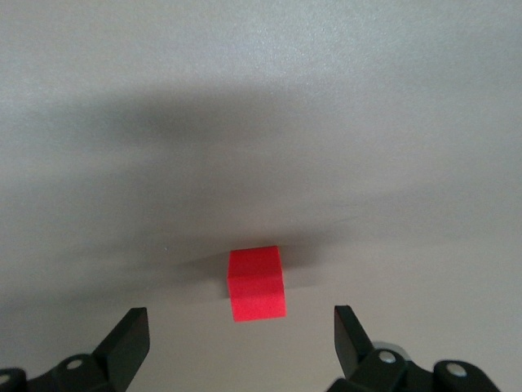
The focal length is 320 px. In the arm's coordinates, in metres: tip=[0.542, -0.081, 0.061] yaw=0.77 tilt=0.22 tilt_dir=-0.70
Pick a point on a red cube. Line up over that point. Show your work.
Red cube: at (256, 286)
Where the gripper would land: (243, 272)
Error right in the image ≈ 0.008 m
Error up in the image ≈ -0.008 m
Image right, in the arm's axes = (cos(yaw), sin(yaw)) = (cos(0.77), sin(0.77)) = (0.718, 0.696)
Image up, in the arm's axes = (-sin(yaw), cos(yaw)) = (-0.696, 0.718)
Move = error right · image right + error up · image up = 0.008 · (0.718, 0.696) + (-0.008) · (-0.696, 0.718) = (0.011, 0.000) m
Target = tip + move = (0.542, -0.081) + (0.011, 0.000) = (0.553, -0.081) m
Length of the move = √(0.011² + 0.000²) = 0.011 m
Lined up to begin with (within 0.02 m)? 0.011 < 0.02, so yes
